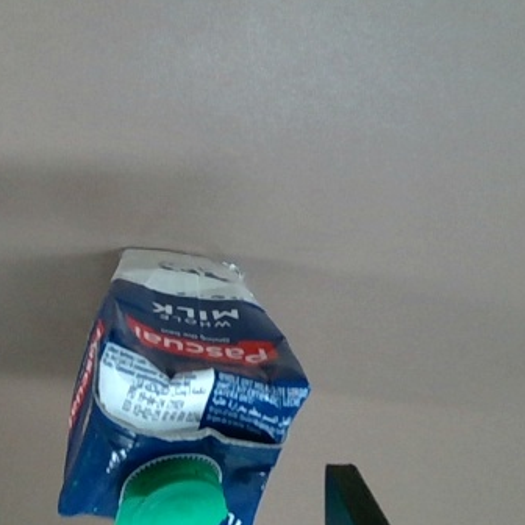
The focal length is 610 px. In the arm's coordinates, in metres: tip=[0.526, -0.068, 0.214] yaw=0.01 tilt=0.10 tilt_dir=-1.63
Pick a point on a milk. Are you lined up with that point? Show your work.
Milk: at (183, 378)
Where the gripper would land: (149, 449)
Offset right in the image ≈ 0.010 m
Offset up in the image ≈ 0.021 m
Image right, in the arm's axes = (cos(yaw), sin(yaw)) = (cos(0.01), sin(0.01)) = (1.000, 0.010)
Image up, in the arm's axes = (-sin(yaw), cos(yaw)) = (-0.010, 1.000)
Move = offset right * image right + offset up * image up = 0.010 * (1.000, 0.010) + 0.021 * (-0.010, 1.000) = (0.010, 0.021) m
Goal = tip + move = (0.526, -0.068) + (0.010, 0.021) = (0.536, -0.047) m
Length of the move = sqrt(0.010^2 + 0.021^2) = 0.023 m
Lined up (within 0.02 m)? 0.023 >= 0.02, so no
